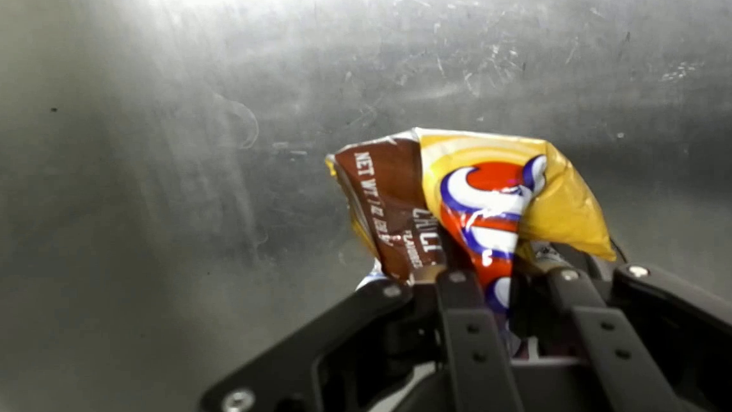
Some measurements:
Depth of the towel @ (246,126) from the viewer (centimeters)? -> This photo doesn't show any towel.
